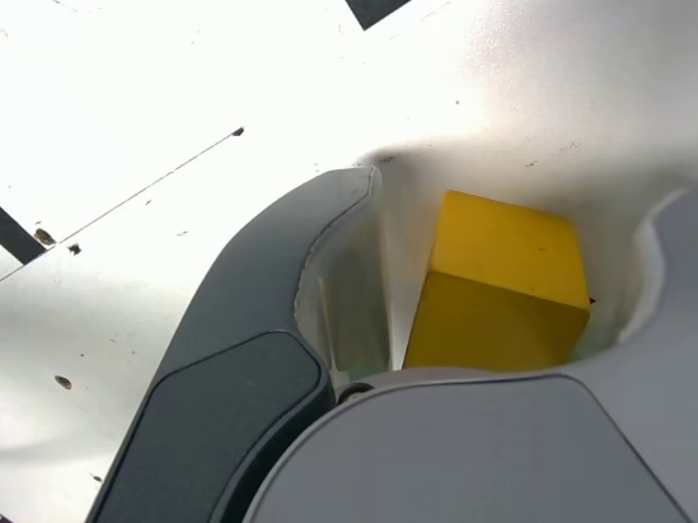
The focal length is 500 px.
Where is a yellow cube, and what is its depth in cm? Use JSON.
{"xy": [504, 307], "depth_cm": 12.0}
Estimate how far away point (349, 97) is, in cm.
14.3
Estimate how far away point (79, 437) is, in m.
0.295
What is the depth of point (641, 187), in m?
0.138
